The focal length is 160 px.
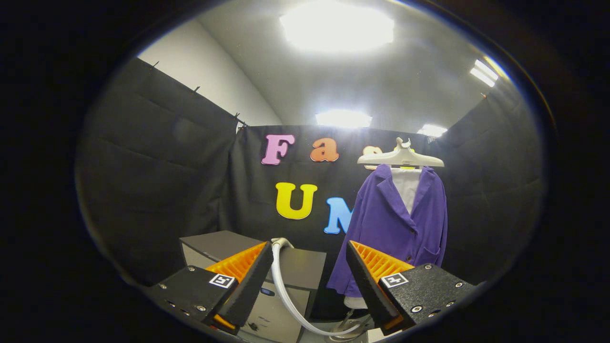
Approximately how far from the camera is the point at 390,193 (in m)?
0.483

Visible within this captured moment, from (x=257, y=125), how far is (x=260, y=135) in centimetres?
96.3

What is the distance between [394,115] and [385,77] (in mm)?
1132

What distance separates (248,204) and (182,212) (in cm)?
49.7

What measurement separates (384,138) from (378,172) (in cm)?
86.8

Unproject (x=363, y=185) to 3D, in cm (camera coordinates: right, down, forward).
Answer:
(20.5, 3.4, 56.1)

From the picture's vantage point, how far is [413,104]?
2013mm

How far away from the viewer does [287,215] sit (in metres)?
1.098

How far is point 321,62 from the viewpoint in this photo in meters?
1.437

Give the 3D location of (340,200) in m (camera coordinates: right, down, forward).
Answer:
(0.227, 0.188, 1.087)

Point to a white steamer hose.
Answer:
(276,269)

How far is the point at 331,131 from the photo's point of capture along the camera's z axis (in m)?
1.298

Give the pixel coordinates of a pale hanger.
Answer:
[401,157]

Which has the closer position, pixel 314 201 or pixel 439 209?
pixel 439 209

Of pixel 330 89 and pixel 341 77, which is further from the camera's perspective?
pixel 330 89

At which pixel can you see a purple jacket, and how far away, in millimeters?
(398, 223), 451 millimeters

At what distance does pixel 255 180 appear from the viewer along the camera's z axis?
1.128 m

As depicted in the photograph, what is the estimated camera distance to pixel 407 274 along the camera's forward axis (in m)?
0.064

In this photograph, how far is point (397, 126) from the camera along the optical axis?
9.463ft
